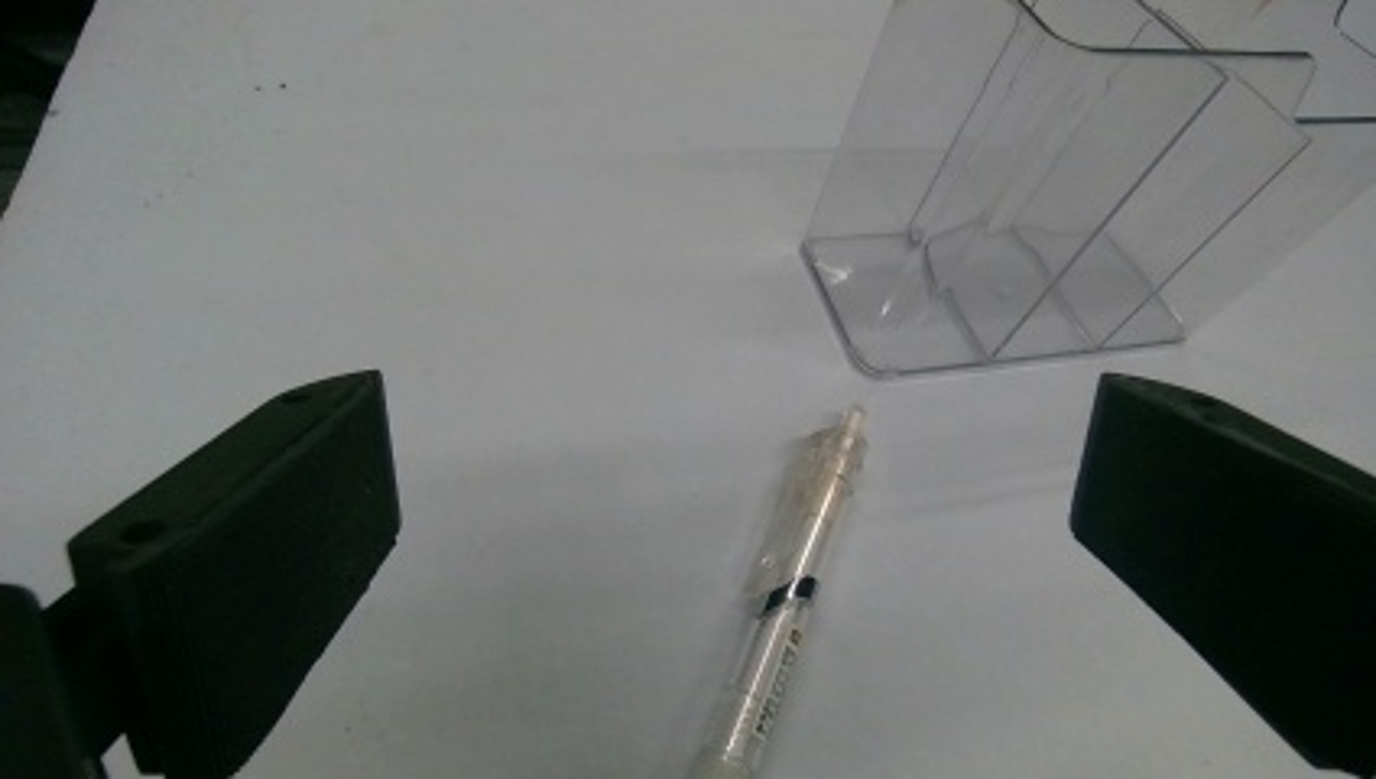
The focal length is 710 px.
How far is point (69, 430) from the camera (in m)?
0.156
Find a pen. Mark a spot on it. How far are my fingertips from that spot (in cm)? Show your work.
Where the fingertips would meet: at (752, 430), depth ≈ 11.2 cm
Pen: at (822, 469), depth ≈ 18.1 cm
Ahead = object depth − fingertip depth = 18.1 − 11.2 = 6.9 cm
Right of the fingertips ≈ 2.5 cm
Down from the fingertips ≈ 1.4 cm
Distance = √(ahead² + right² + down²) = √(6.9² + 2.5² + 1.4²) = 7.5 cm
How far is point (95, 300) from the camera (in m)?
0.177
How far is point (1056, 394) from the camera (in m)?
0.216
